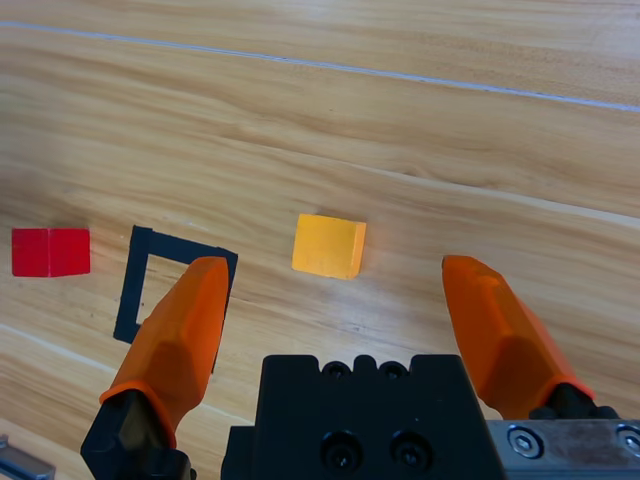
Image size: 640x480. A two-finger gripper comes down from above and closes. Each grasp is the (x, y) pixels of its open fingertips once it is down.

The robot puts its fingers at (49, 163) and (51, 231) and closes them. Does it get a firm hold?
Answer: No

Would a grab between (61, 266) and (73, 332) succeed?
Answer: No

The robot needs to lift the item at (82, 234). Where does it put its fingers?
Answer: [[60, 209], [63, 293]]

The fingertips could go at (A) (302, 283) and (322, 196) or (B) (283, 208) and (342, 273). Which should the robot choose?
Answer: A

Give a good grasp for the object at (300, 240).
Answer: [[293, 238], [377, 252]]

